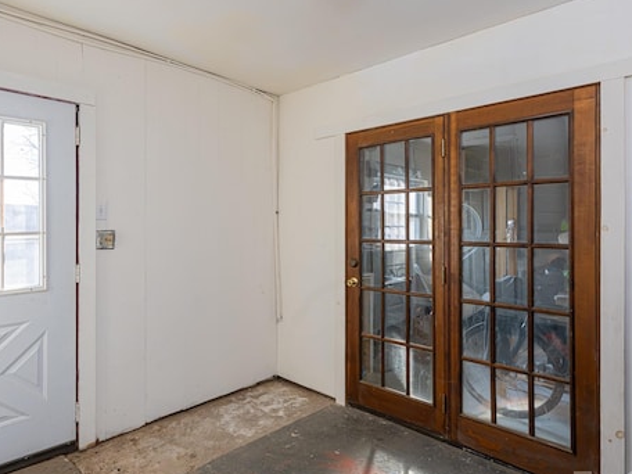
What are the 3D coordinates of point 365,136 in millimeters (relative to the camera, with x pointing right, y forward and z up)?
(343, 3003, 732)

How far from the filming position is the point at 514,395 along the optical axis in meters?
2.37

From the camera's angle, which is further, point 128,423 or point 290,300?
point 290,300

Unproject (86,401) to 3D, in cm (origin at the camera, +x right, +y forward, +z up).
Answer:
(-144, 229, -103)

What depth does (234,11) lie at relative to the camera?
2212mm

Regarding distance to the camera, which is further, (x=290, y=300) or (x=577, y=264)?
(x=290, y=300)

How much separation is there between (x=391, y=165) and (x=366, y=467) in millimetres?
1958

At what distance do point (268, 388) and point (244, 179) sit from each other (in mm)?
1824

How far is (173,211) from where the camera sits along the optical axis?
9.24ft

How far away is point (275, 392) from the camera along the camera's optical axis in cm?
327

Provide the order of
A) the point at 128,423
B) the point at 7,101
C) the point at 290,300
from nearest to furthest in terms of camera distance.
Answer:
the point at 7,101 < the point at 128,423 < the point at 290,300

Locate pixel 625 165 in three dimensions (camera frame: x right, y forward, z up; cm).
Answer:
(146, 208, 33)

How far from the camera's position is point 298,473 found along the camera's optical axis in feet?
7.17

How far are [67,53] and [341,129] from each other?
1.90 meters

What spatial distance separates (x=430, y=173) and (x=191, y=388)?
233 centimetres

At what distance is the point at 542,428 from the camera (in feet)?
7.46

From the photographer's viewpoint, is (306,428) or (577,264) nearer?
(577,264)

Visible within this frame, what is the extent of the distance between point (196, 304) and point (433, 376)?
1772mm

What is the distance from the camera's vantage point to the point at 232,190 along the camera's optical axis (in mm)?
3239

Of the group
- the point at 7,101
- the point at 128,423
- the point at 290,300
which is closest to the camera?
the point at 7,101

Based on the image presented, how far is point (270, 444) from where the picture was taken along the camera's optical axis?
2.46 metres

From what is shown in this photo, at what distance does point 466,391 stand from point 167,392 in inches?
80.3

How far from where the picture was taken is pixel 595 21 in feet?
7.23
